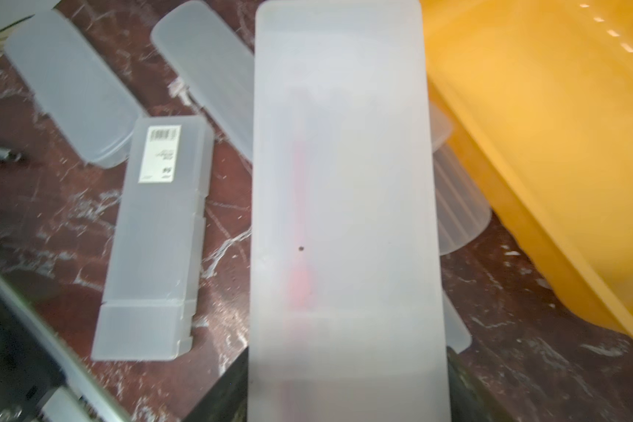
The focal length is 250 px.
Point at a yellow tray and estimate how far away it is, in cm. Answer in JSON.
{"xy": [570, 86], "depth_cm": 25.5}
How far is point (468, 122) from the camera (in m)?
0.188
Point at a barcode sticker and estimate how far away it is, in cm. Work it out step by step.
Position in the image: (163, 135)
Edge pixels: (155, 182), (163, 125)
Size in pixels = √((163 - 155)² + (182 - 125)²) = 58 px
Physical size ≈ 5.6 cm
Distance = focal length · physical size / size in pixels = 250 · 5.6 / 58 = 24.1 cm
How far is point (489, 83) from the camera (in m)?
0.261
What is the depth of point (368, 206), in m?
0.083
